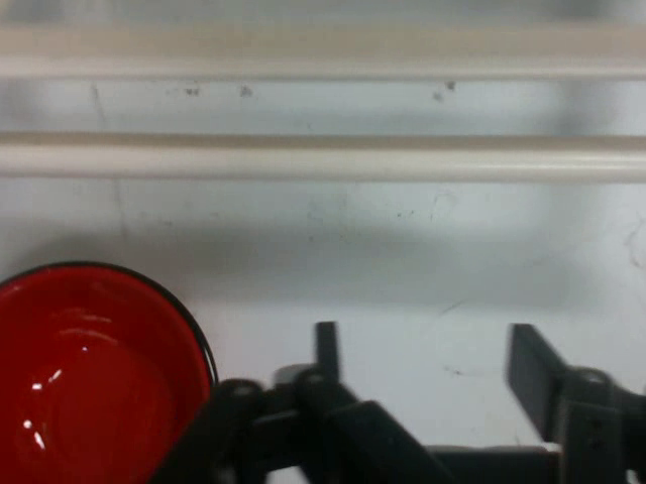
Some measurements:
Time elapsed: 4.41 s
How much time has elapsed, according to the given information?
The elapsed time is 4.41 s.
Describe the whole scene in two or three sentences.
A shiny red bowl with a dark rim sits at the lower left on a white, scuffed surface. Two pale horizontal bars run across the upper part of the view. The black fingers of a gripper reach in from the bottom edge.
How far does the camera sit from the spot at [463, 233]? [m]
0.395 meters.
What is the depth value of the red bowl at [90, 372]? [m]
0.386 meters.
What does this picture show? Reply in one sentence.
It shows a gripper's view of a red bowl on a marked white surface, with two light-coloured bars crossing above.
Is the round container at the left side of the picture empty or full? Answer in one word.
Empty
